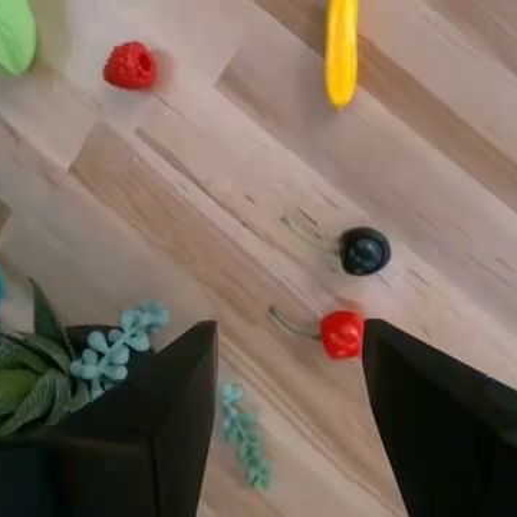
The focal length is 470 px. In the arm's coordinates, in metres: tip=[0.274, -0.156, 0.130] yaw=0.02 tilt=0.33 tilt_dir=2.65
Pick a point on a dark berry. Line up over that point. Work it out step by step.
Dark berry: pixel (364, 250)
Where the gripper would land: (345, 251)
Offset right in the image ≈ 0.009 m
Offset up in the image ≈ 0.001 m
Image right, in the arm's axes = (cos(yaw), sin(yaw)) = (cos(0.02), sin(0.02)) = (1.000, 0.020)
Image up, in the arm's axes = (-sin(yaw), cos(yaw)) = (-0.020, 1.000)
Move = offset right × image right + offset up × image up = 0.009 × (1.000, 0.020) + 0.001 × (-0.020, 1.000) = (0.009, 0.001) m
Target = tip + move = (0.274, -0.156) + (0.009, 0.001) = (0.283, -0.155) m
Length of the move = √(0.009² + 0.001²) = 0.009 m
Lined up already (within 0.02 m)? 0.009 < 0.02, so yes
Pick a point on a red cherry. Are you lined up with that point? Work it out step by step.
Red cherry: pixel (341, 333)
Where the gripper would land: (345, 251)
Offset right in the image ≈ -0.001 m
Offset up in the image ≈ -0.044 m
Image right, in the arm's axes = (cos(yaw), sin(yaw)) = (cos(0.02), sin(0.02)) = (1.000, 0.020)
Image up, in the arm's axes = (-sin(yaw), cos(yaw)) = (-0.020, 1.000)
Move = offset right × image right + offset up × image up = -0.001 × (1.000, 0.020) + (-0.044) × (-0.020, 1.000) = (0.000, -0.044) m
Target = tip + move = (0.274, -0.156) + (0.000, -0.044) = (0.274, -0.200) m
Length of the move = √(0.000² + (-0.044)²) = 0.044 m
Lined up (within 0.02 m)? 0.044 ≥ 0.02, so no
